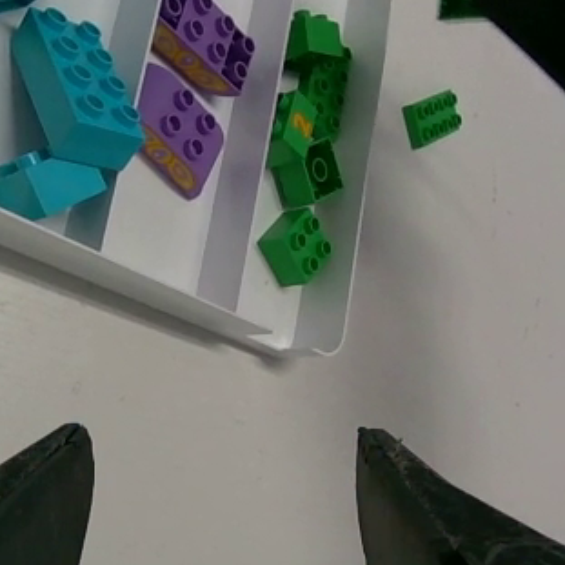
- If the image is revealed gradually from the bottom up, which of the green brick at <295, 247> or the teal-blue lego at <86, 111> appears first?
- The green brick
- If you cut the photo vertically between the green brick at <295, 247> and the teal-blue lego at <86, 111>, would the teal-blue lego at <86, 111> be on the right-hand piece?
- No
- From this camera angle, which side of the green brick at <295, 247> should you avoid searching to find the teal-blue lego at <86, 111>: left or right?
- Right
